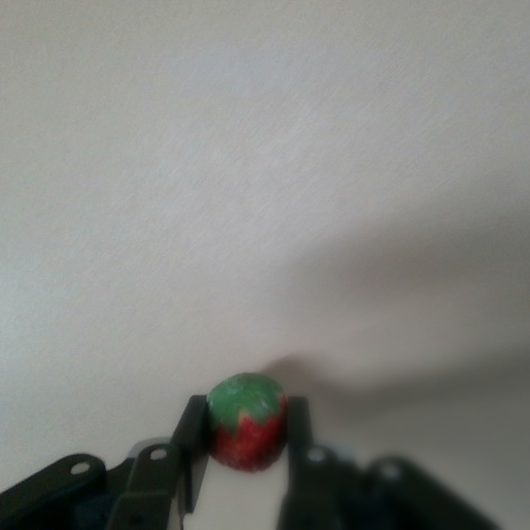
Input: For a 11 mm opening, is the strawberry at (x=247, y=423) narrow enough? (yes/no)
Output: no
